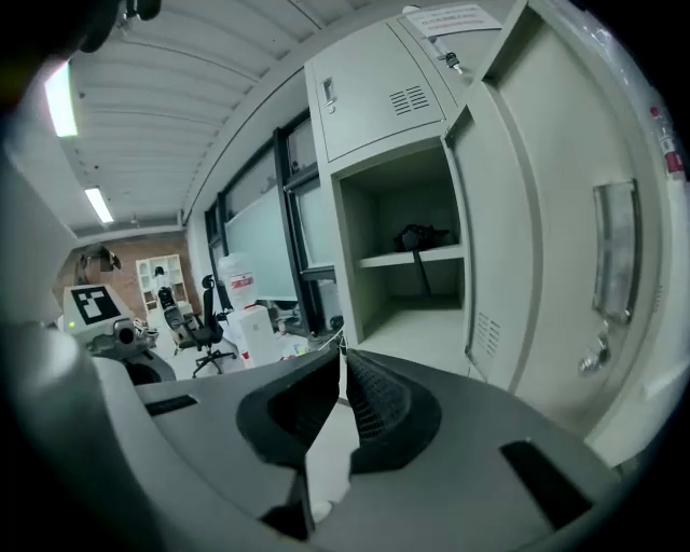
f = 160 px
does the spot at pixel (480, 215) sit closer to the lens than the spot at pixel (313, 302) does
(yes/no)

Yes.

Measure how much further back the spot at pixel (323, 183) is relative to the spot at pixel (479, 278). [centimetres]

About 12.6 centimetres.

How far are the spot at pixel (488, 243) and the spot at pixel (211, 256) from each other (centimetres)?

About 426.1 centimetres.

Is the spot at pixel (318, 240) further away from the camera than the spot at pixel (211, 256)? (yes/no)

No.

